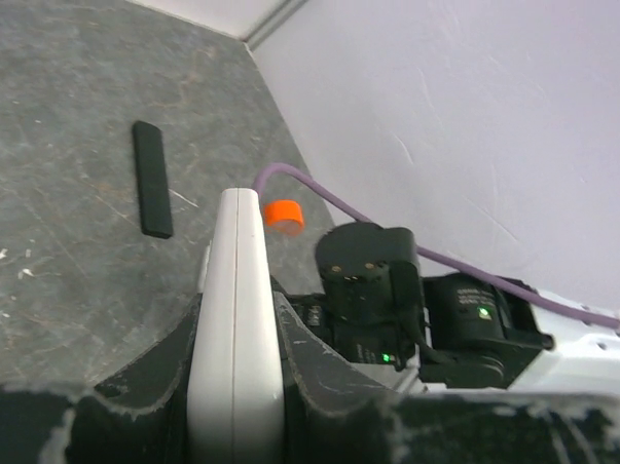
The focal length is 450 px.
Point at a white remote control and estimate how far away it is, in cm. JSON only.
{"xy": [236, 236], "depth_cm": 13.3}
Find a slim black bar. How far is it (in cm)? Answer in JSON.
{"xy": [153, 194], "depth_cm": 50.8}
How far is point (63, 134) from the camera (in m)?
0.46
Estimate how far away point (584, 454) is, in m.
0.03
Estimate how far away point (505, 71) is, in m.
0.68
